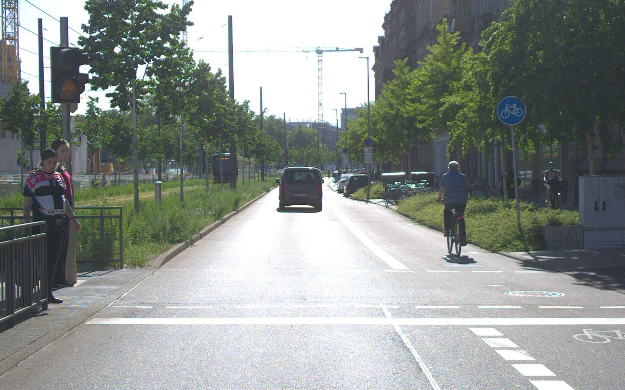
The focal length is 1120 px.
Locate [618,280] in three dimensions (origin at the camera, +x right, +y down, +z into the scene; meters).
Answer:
(4.43, 1.28, 16.05)

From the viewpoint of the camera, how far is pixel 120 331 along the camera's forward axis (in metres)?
10.6

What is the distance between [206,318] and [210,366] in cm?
292

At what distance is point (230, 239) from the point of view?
25.4 metres

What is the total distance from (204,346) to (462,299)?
4.65 meters

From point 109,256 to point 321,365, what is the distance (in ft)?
32.0

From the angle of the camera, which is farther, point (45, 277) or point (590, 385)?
point (45, 277)

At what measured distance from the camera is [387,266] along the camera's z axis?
18.4m

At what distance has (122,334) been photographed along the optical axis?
1056 cm

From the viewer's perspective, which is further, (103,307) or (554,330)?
(103,307)

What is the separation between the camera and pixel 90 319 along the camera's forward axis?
1164 centimetres

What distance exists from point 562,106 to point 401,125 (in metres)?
42.6

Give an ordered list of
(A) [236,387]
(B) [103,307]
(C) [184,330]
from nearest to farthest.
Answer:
(A) [236,387] < (C) [184,330] < (B) [103,307]

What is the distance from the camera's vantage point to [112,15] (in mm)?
24287

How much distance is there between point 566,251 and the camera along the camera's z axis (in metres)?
21.9

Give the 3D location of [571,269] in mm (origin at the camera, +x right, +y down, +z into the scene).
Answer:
(4211, 1262, 17972)

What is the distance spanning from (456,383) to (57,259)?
6.03 metres

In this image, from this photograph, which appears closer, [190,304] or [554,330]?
[554,330]

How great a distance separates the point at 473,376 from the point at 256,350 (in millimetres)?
2002

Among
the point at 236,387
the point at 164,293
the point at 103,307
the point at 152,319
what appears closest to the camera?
the point at 236,387

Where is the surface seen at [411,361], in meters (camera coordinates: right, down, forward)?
(0.83, 1.38, 9.09)

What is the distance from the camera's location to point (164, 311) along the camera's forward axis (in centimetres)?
1227

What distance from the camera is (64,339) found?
10.2 metres
